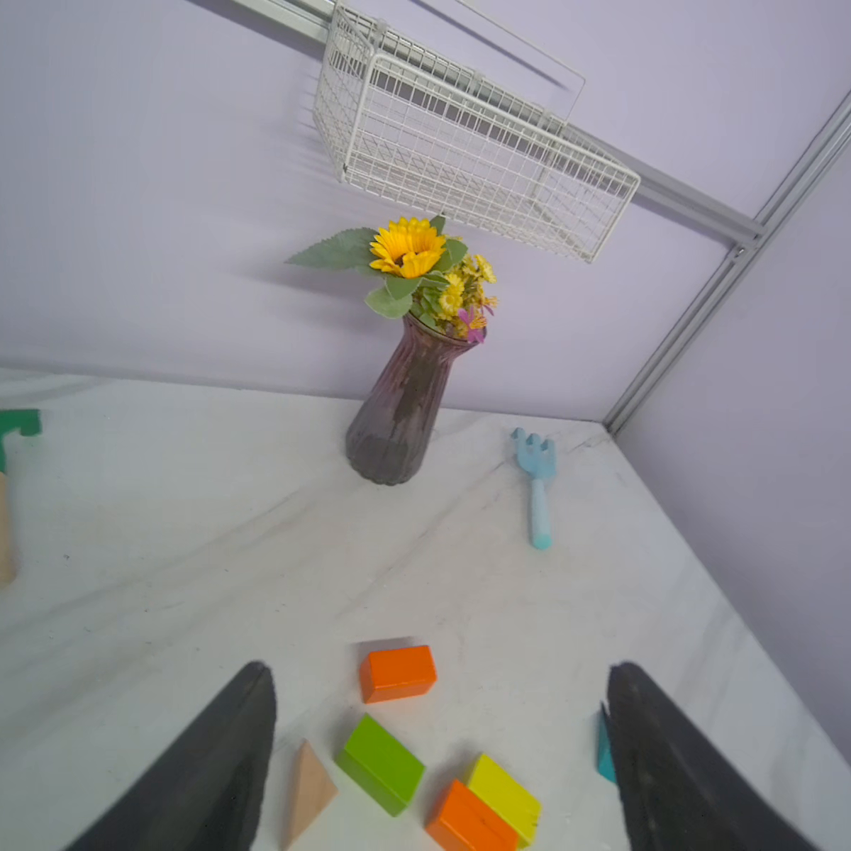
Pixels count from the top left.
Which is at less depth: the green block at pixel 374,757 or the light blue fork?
green block
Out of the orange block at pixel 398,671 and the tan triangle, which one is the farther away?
orange block
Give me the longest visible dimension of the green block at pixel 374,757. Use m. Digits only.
0.060
